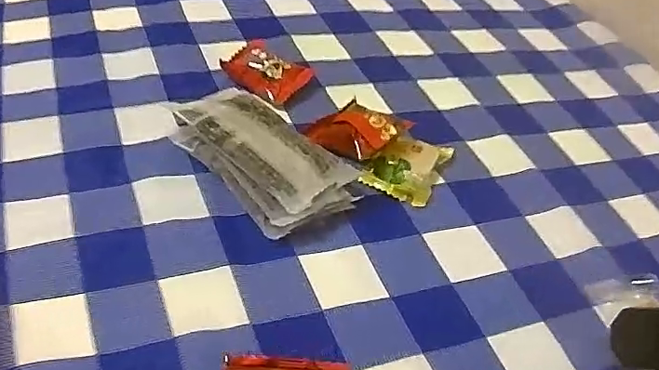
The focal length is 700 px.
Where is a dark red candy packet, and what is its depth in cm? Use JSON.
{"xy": [269, 77], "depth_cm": 34.1}
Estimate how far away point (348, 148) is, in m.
0.310
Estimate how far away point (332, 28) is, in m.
0.408
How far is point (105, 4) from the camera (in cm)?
40.1
